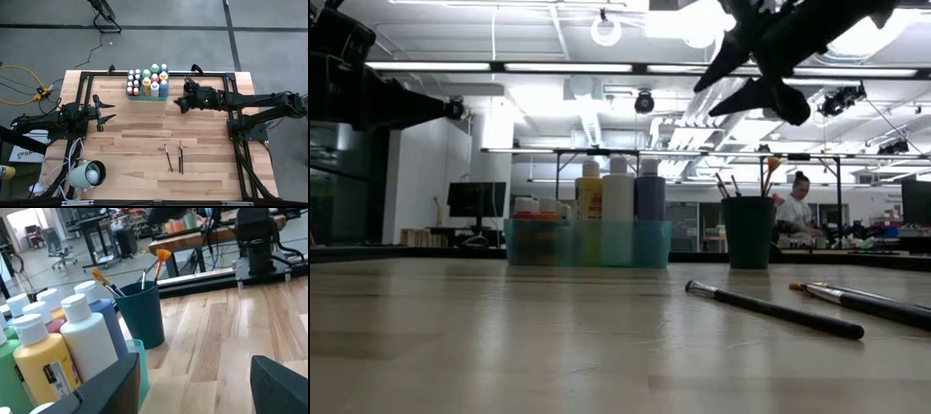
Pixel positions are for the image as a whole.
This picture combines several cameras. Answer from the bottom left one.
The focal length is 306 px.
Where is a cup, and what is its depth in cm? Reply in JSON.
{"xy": [143, 315], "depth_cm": 47.9}
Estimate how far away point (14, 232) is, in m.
4.104
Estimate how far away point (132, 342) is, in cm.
40.9
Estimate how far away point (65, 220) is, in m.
4.319
